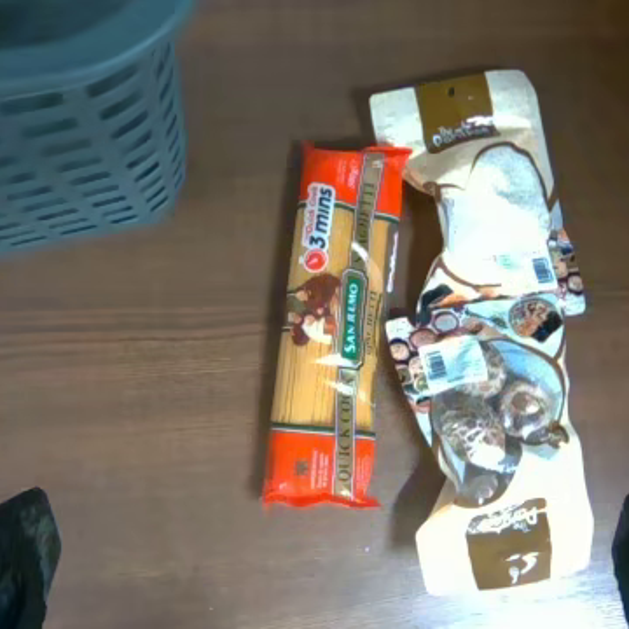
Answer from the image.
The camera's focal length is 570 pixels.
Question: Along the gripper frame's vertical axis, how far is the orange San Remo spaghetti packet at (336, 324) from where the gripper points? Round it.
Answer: 12 cm down.

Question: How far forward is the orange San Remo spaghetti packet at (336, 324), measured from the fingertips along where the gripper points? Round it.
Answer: 33 cm.

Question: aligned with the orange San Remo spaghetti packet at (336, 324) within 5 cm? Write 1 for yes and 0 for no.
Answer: 0

